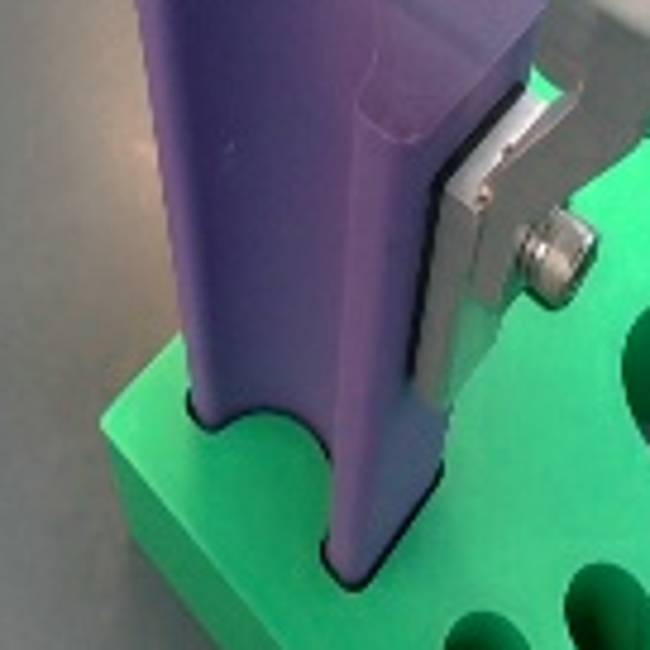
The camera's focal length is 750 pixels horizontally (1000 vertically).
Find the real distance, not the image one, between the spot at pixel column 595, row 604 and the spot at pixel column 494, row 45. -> Roughly 115mm.
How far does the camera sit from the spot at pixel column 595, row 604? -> Roughly 181mm.
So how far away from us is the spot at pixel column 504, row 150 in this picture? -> Roughly 112mm.
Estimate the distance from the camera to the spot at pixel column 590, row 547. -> Roughly 174mm.
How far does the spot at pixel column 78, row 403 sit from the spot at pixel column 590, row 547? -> Roughly 159mm.
